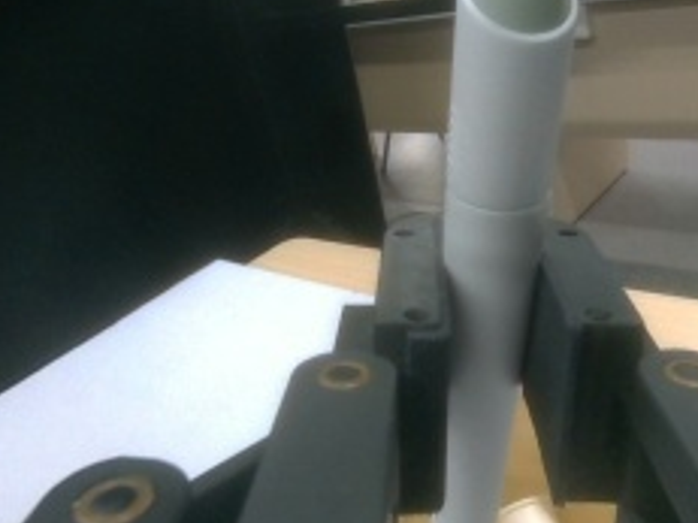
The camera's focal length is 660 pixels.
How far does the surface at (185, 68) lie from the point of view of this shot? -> 125.7 centimeters.
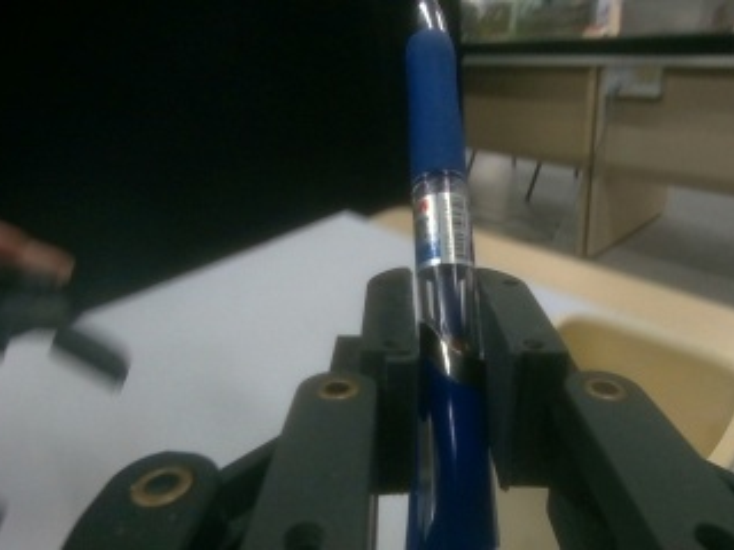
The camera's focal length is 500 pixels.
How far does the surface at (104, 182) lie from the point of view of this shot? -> 88.1 centimeters.
